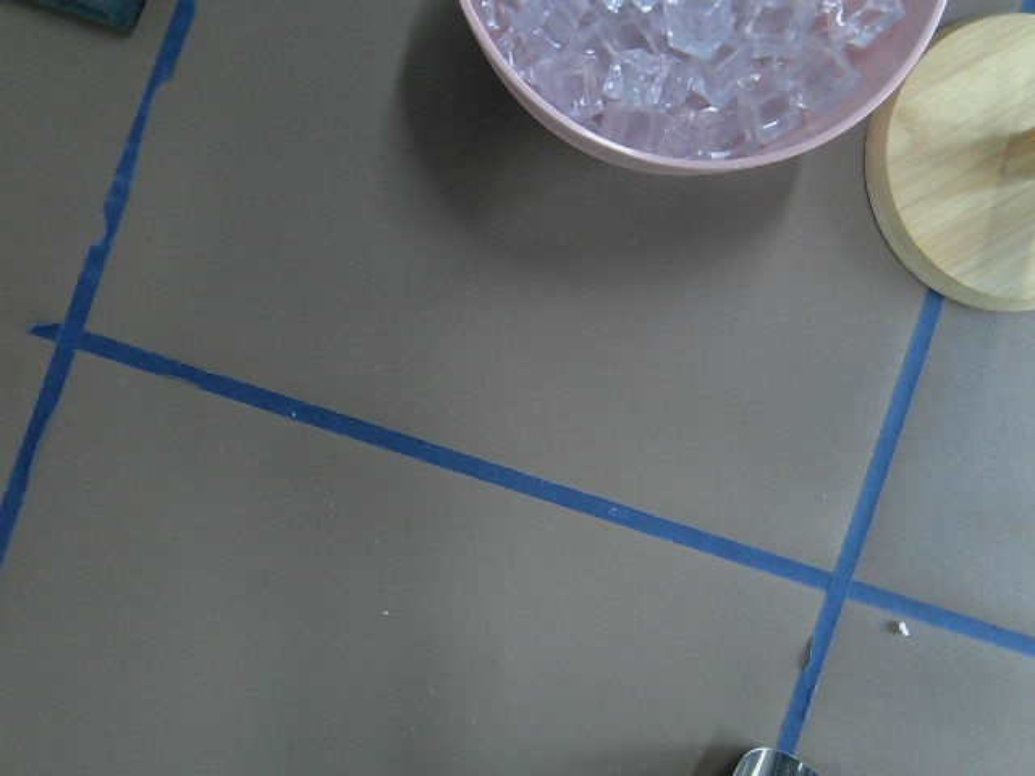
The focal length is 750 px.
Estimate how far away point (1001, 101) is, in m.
0.372
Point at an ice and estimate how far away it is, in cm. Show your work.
Location: (691, 31)
Endpoints: (668, 29), (731, 29)
Size in the image = 731 - 668 = 63 px
Actual size ≈ 2.8 cm
Depth = focal length × actual size / size in the image = 750 × 2.8 / 63 = 33.3 cm
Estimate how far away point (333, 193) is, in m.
0.367
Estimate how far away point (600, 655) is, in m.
0.375
